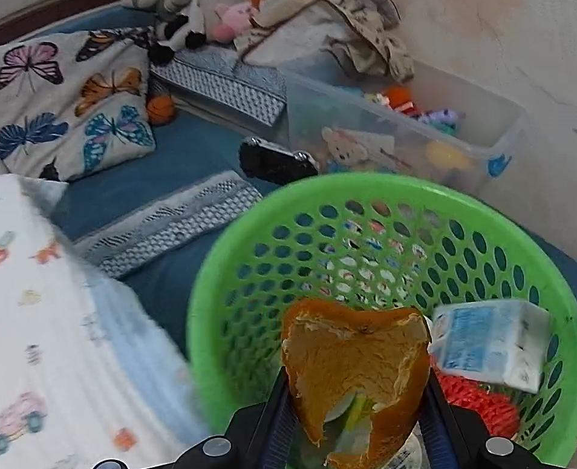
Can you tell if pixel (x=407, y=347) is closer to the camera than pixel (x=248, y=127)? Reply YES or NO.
YES.
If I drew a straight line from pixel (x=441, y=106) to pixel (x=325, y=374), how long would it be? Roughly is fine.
81 cm.
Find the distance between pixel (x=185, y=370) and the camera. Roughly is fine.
19 cm.
